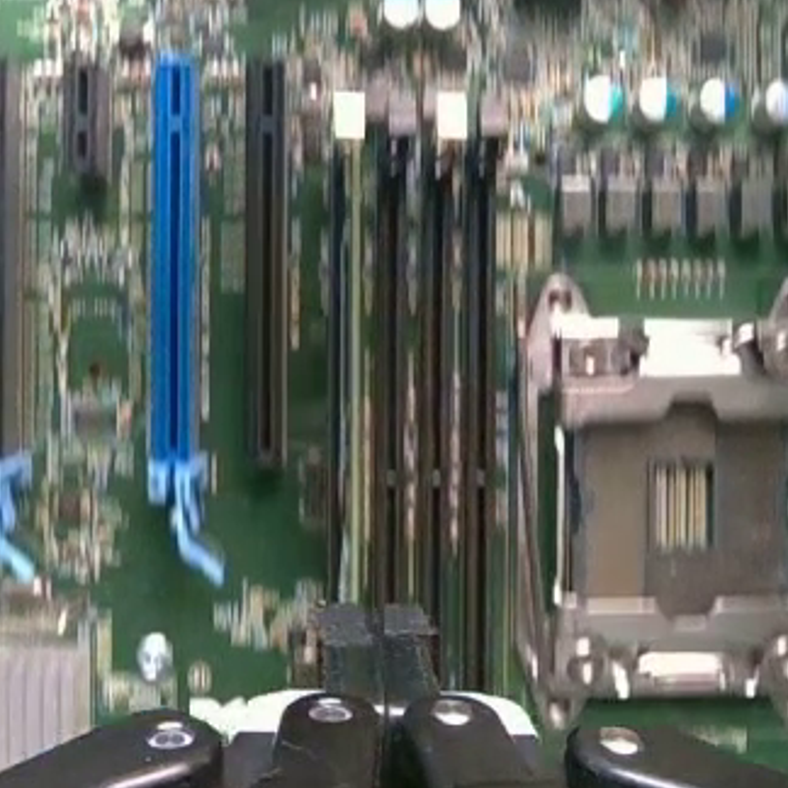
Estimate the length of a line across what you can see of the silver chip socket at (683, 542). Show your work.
True size ≈ 8.6 cm
Opposite edges: (682, 695), (686, 318)
Apparent size = sqrt((686 - 682)^2 + (695 - 318)^2) = 377 px
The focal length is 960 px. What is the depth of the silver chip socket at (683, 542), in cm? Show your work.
Distance from the camera = focal length * true size / apparent size = 960 * 8.6 / 377 = 21.9 cm
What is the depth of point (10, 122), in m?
0.21
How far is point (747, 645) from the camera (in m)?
0.22
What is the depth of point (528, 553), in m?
0.22
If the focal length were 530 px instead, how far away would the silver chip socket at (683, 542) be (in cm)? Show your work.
Distance from the camera = focal length * true size / apparent size = 530 * 8.6 / 377 = 12.1 cm
